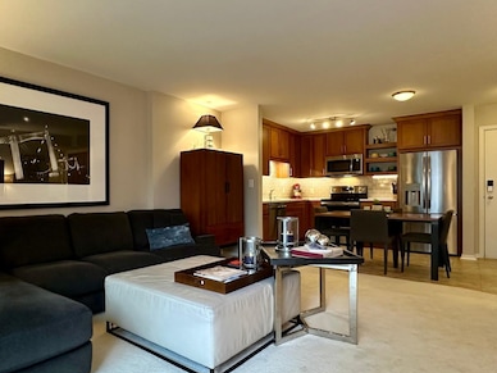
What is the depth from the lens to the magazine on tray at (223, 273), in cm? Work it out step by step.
Opposite edges: (194, 275), (247, 272)
True size across the line of sight: about 36.6 cm
Size in the image = sqrt((247 - 194)^2 + (275 - 272)^2) = 53 px
Focal length: about 340 px
Distance from the camera = focal length * true size / size in the image = 340 * 36.6 / 53 = 234.8 cm
